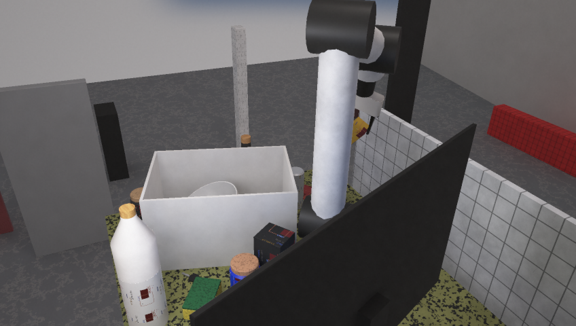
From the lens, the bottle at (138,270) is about 86.9 cm away.
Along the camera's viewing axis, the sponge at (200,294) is 101.1 cm out.
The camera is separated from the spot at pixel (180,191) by 131.8 cm.
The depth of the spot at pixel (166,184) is 129.9 cm.
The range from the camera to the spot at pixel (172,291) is 107.3 cm.
